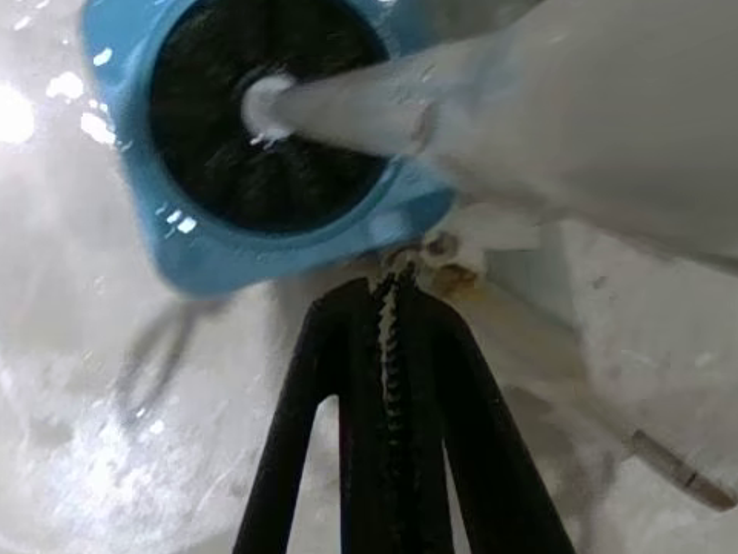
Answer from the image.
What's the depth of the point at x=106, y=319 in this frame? 48.1 centimetres
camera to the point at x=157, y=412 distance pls 49.8 centimetres
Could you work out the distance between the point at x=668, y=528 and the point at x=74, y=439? 33.7 centimetres
